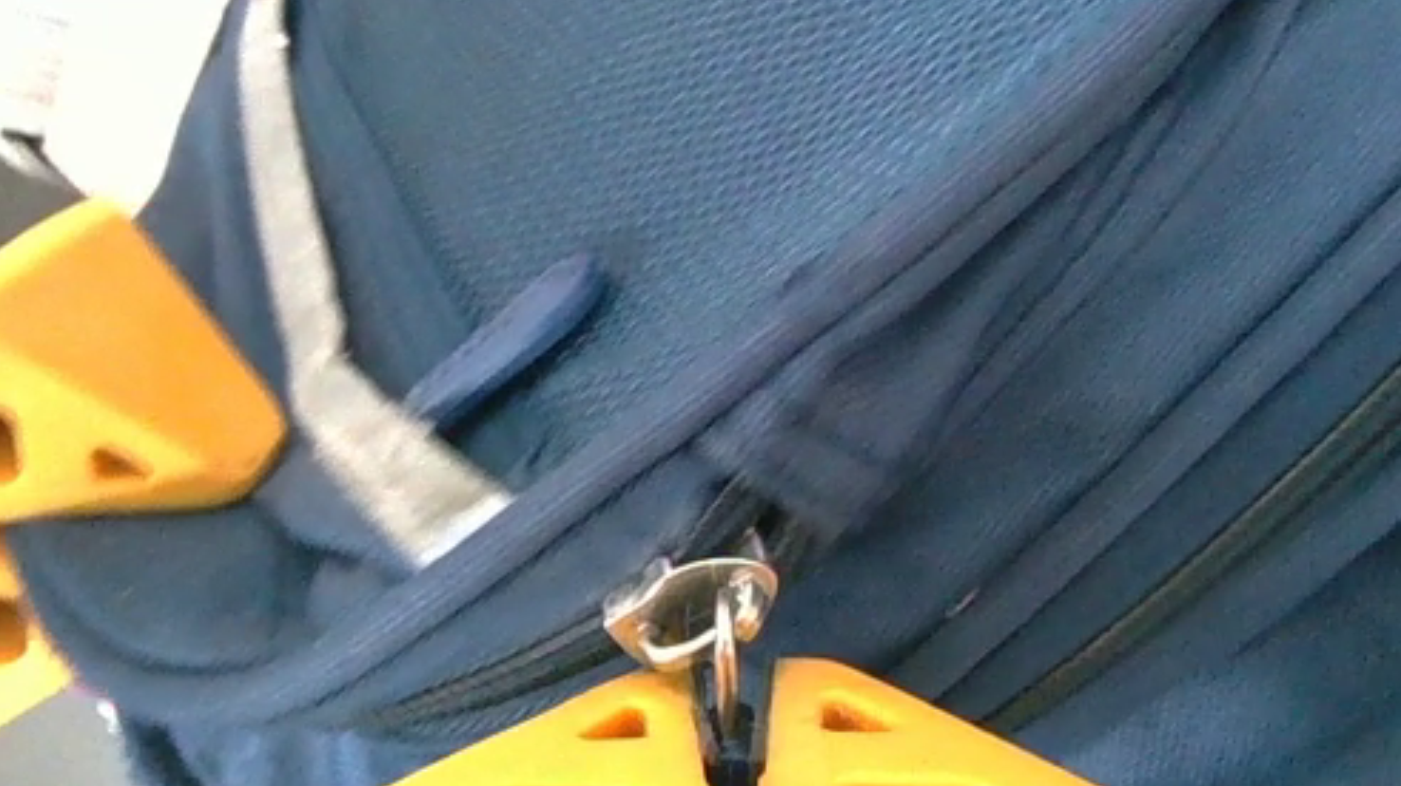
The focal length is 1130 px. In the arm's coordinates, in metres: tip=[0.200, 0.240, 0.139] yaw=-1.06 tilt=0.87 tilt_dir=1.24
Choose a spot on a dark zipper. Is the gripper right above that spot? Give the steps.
Dark zipper: pixel (741, 508)
Spot straight below the gripper: (847, 693)
Error right in the picture ≈ 0.003 m
Error up in the picture ≈ 0.018 m
Picture right, in the arm's axes = (cos(yaw), sin(yaw)) = (cos(-1.06), sin(-1.06)) = (0.489, -0.872)
Picture up, in the arm's axes = (-sin(yaw), cos(yaw)) = (0.872, 0.489)
Move = error right × picture right + error up × picture up = 0.003 × (0.489, -0.872) + 0.018 × (0.872, 0.489) = (0.017, 0.006) m
New position = tip + move = (0.200, 0.240) + (0.017, 0.006) = (0.217, 0.246) m
Distance to move = √(0.017² + 0.006²) = 0.018 m
Lined up (within 0.02 m)? 0.018 < 0.02, so yes
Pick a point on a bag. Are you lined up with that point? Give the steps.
Bag: pixel (1134, 422)
Spot straight below the gripper: (847, 693)
Error right in the picture ≈ 0.027 m
Error up in the picture ≈ 0.025 m
Picture right, in the arm's axes = (cos(yaw), sin(yaw)) = (cos(-1.06), sin(-1.06)) = (0.489, -0.872)
Picture up, in the arm's axes = (-sin(yaw), cos(yaw)) = (0.872, 0.489)
Move = error right × picture right + error up × picture up = 0.027 × (0.489, -0.872) + 0.025 × (0.872, 0.489) = (0.035, -0.011) m
New position = tip + move = (0.200, 0.240) + (0.035, -0.011) = (0.235, 0.229) m
Distance to move = √(0.035² + (-0.011)²) = 0.037 m
Lined up (within 0.02 m)? 0.037 ≥ 0.02, so no
